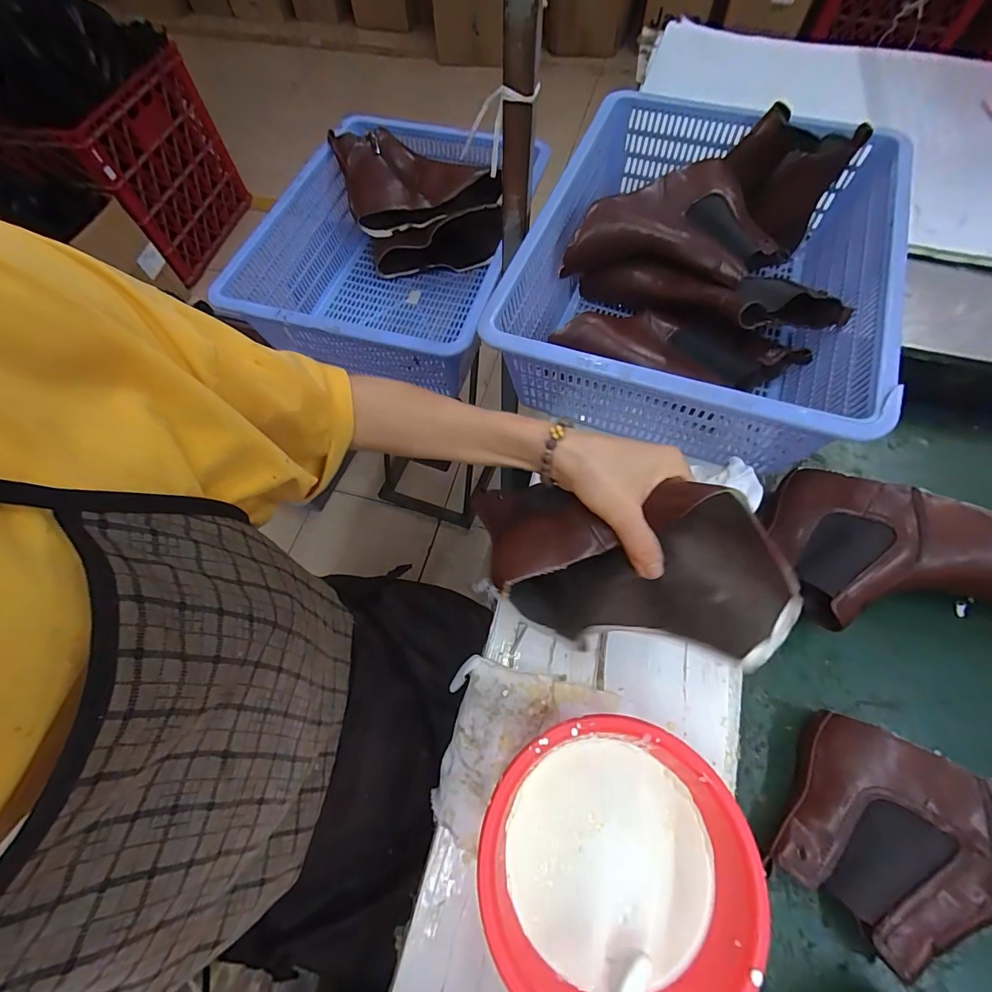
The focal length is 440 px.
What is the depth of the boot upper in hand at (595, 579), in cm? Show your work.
Endpoints: (487, 532), (799, 587)
Real size ≈ 24.9 cm
Apparent size = √((799 − 487)² + (587 − 532)²) = 317 px
Distance = focal length × real size / apparent size = 440 × 24.9 / 317 = 34.6 cm
